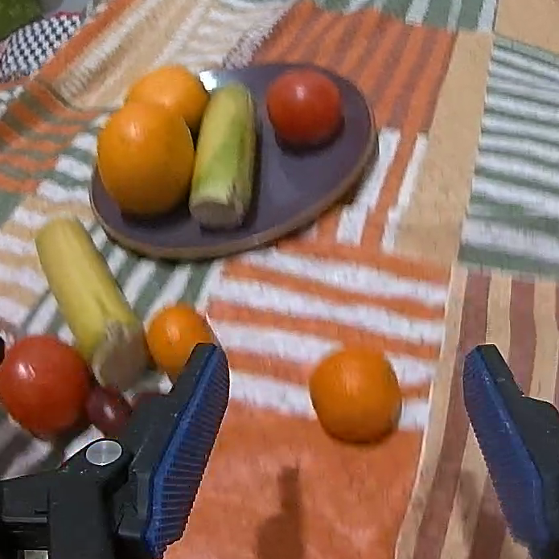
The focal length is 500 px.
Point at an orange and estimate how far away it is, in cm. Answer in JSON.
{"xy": [355, 390], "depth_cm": 17.7}
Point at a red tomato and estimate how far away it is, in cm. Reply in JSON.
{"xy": [42, 379], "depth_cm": 17.8}
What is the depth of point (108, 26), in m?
0.445
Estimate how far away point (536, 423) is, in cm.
8.6
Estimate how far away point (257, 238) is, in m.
0.255
